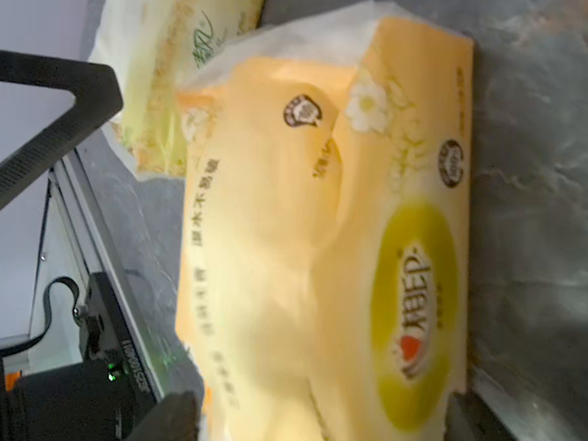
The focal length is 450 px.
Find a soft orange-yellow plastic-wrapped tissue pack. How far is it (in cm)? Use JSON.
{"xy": [324, 116], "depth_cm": 8.9}
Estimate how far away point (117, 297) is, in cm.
34.1
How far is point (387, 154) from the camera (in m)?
0.087
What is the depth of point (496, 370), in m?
0.113
